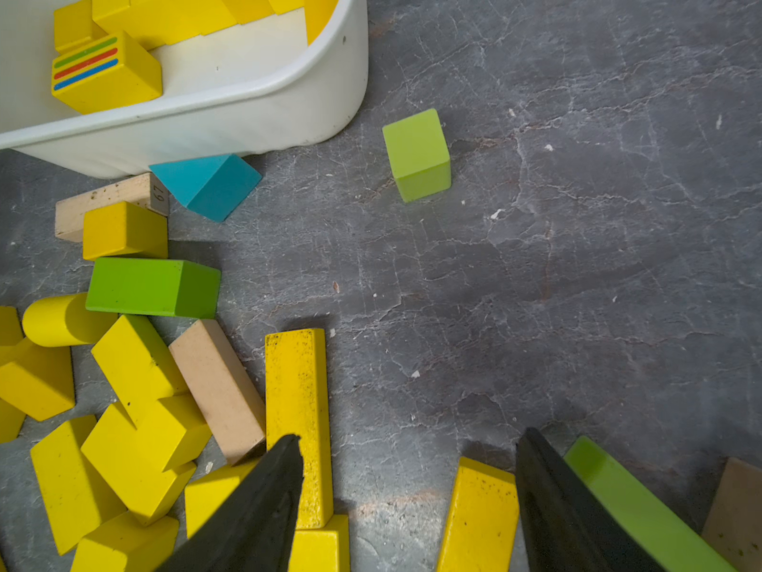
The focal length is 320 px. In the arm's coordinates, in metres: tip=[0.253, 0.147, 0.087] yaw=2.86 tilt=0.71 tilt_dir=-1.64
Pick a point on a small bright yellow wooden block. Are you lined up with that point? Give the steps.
Small bright yellow wooden block: pixel (29, 378)
Going straight down, the gripper lands at: (431, 414)
Error right in the image ~ -0.235 m
Error up in the image ~ 0.013 m
Image right, in the arm's axes = (cos(yaw), sin(yaw)) = (cos(2.86), sin(2.86)) = (-0.961, 0.278)
Image up, in the arm's axes = (-sin(yaw), cos(yaw)) = (-0.278, -0.961)
Move = error right * image right + error up * image up = -0.235 * (-0.961, 0.278) + 0.013 * (-0.278, -0.961) = (0.222, -0.078) m
New position = tip + move = (0.253, 0.147) + (0.222, -0.078) = (0.475, 0.069) m
Distance to move = sqrt(0.222**2 + (-0.078)**2) = 0.235 m
Lined up (within 0.02 m)? 0.235 >= 0.02, so no
